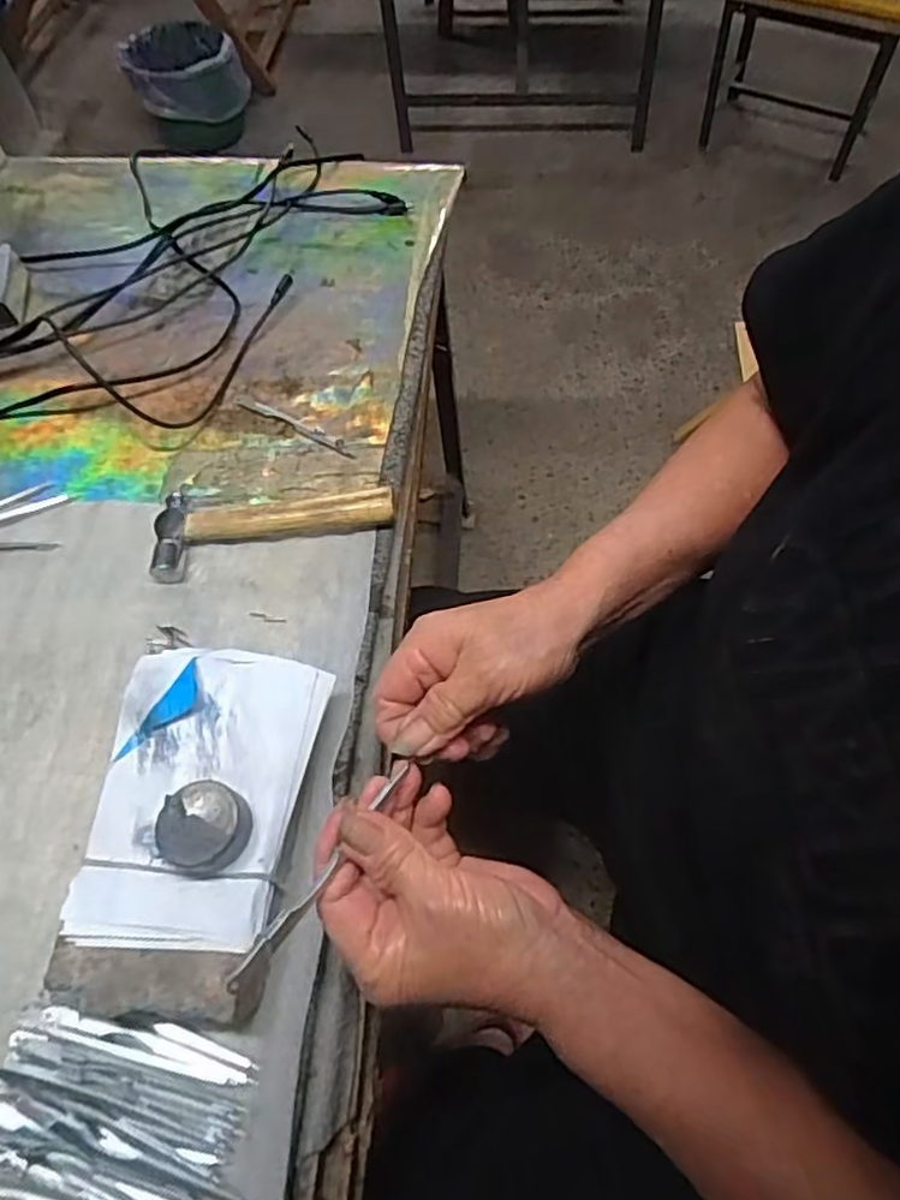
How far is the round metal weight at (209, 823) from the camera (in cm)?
34.4
